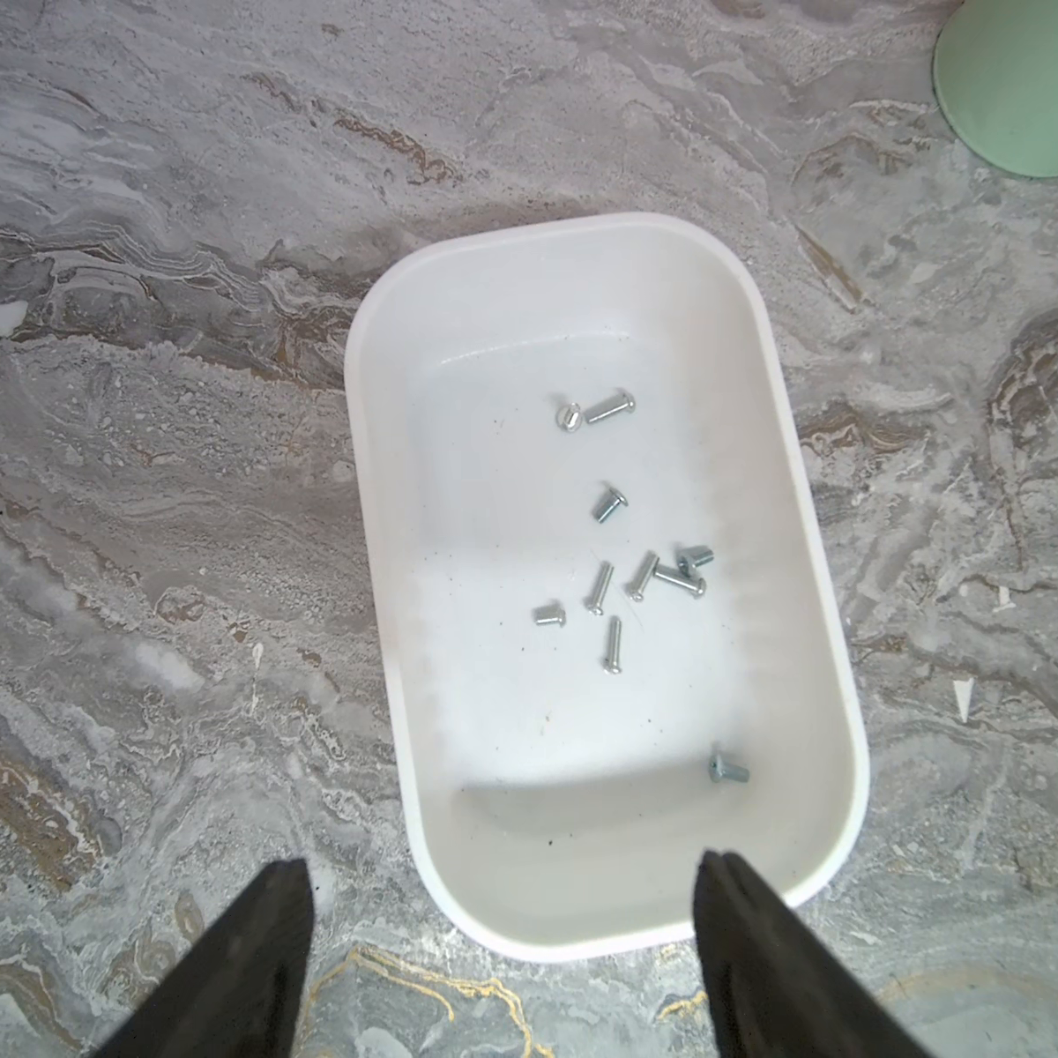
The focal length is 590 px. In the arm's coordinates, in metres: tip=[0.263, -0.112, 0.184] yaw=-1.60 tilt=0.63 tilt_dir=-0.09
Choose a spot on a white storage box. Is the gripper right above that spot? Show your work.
White storage box: at (585, 932)
Where the gripper would land: (488, 726)
Error right in the image ~ 0.033 m
Error up in the image ~ -0.057 m
Image right, in the arm's axes = (cos(yaw), sin(yaw)) = (cos(-1.60), sin(-1.60)) = (-0.029, -1.000)
Image up, in the arm's axes = (-sin(yaw), cos(yaw)) = (1.000, -0.029)
Move = error right * image right + error up * image up = 0.033 * (-0.029, -1.000) + (-0.057) * (1.000, -0.029) = (-0.058, -0.031) m
Target = tip + move = (0.263, -0.112) + (-0.058, -0.031) = (0.205, -0.143) m
Length of the move = sqrt((-0.058)**2 + (-0.031)**2) = 0.066 m
Lined up (within 0.02 m)? 0.066 >= 0.02, so no
